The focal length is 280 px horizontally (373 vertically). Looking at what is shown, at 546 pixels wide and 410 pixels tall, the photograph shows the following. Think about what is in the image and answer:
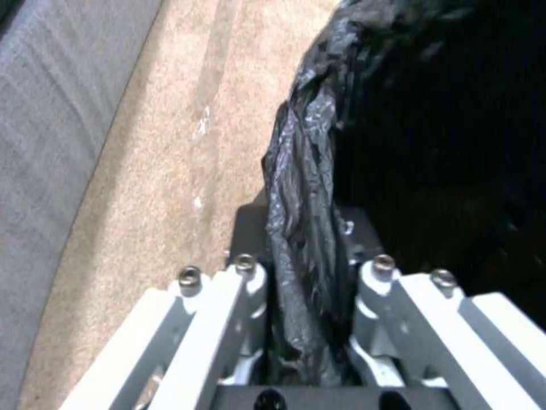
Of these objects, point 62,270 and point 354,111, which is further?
point 62,270

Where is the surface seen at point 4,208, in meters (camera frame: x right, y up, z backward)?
(-0.304, -0.004, -0.308)

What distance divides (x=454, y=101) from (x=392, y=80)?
46 mm

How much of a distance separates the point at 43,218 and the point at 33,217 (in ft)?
0.05

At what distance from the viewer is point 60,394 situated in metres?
0.33

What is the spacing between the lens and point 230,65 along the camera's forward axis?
0.55 meters

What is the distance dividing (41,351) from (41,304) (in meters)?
0.04

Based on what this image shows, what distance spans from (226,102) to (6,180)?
316 mm

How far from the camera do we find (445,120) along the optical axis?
6.53 inches

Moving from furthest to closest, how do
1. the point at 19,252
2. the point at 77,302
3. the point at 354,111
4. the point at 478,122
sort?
the point at 77,302, the point at 19,252, the point at 478,122, the point at 354,111

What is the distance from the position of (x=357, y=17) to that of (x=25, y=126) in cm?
39.5

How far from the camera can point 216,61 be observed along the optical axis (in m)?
0.56

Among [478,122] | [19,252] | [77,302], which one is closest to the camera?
[478,122]

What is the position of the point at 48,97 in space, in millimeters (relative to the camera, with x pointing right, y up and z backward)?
(-297, 105, -359)

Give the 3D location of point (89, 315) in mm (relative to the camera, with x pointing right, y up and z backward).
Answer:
(-245, -111, -363)

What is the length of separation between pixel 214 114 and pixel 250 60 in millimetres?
121

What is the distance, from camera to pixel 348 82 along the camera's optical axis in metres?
0.13

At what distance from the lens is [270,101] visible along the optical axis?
0.50 meters

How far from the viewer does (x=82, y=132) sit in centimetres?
42.6

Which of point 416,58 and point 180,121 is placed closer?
point 416,58

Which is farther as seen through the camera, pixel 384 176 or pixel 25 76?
pixel 25 76

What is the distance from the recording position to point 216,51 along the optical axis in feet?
1.87

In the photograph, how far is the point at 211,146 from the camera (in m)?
0.47
